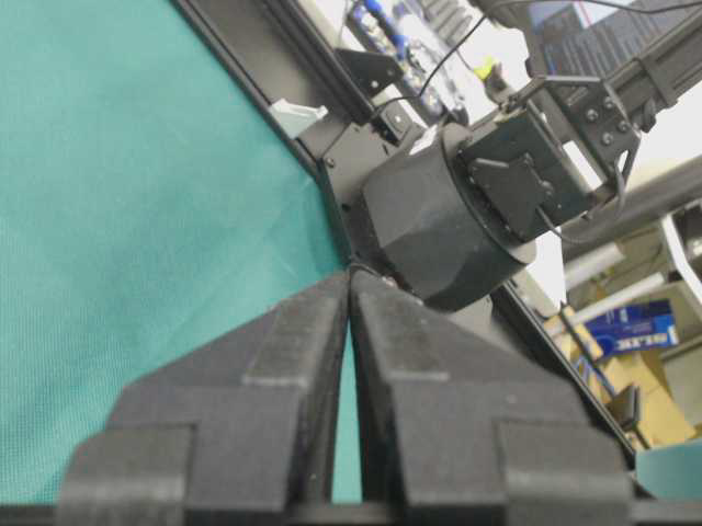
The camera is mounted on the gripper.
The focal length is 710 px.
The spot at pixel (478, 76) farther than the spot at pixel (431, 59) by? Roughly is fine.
About 291 millimeters.
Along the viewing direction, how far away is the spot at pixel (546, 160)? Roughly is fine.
Roughly 504 millimeters.
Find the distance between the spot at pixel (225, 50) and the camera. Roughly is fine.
Approximately 508 millimeters.
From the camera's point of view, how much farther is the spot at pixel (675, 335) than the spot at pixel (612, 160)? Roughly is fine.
Estimated 2271 millimeters.
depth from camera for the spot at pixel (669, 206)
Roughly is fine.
Around 2814 millimeters.
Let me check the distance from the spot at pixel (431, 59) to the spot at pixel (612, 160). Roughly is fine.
That's roughly 683 millimeters.
